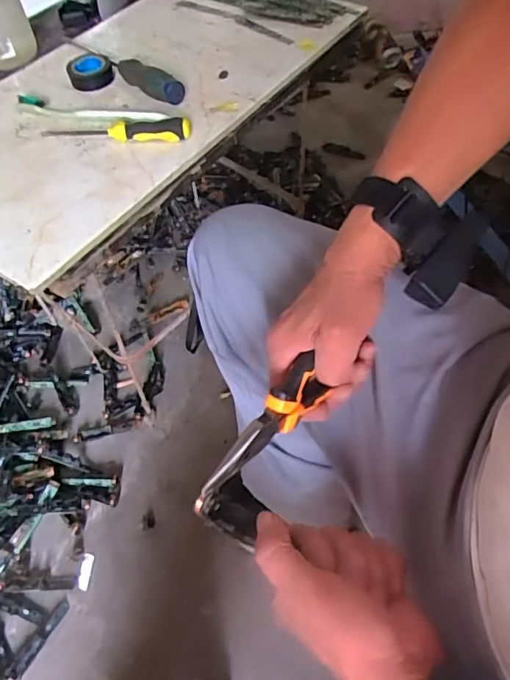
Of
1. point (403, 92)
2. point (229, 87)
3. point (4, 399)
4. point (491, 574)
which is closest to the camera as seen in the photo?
point (491, 574)

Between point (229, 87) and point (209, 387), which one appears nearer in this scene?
point (229, 87)

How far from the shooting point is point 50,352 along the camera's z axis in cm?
90.9

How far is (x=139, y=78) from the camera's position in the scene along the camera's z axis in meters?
0.56

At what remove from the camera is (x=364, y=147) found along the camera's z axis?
108.9 cm

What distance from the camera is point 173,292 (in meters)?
0.96

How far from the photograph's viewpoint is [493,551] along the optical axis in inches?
10.41

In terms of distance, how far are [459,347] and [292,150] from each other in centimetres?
79.6

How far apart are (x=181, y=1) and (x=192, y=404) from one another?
0.57 meters

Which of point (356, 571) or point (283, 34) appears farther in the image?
point (283, 34)

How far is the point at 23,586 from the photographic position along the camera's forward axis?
2.262 feet

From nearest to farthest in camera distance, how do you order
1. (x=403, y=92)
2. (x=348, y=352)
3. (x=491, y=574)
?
(x=491, y=574), (x=348, y=352), (x=403, y=92)

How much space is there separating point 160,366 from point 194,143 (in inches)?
17.53

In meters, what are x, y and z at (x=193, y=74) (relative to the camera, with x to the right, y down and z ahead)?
(-0.071, -0.308, 0.595)

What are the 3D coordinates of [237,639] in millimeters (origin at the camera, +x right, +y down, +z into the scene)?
(-24, 411, 702)

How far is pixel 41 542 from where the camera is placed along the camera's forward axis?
72.2cm

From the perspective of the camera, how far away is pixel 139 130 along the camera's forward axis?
20.46 inches

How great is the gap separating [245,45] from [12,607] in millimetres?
774

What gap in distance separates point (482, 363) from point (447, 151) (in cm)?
15.2

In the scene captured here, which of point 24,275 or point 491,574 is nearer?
point 491,574

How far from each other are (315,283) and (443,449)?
14.7 centimetres

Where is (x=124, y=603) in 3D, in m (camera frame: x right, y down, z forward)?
(-0.176, 0.355, 0.690)

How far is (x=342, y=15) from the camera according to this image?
624 millimetres
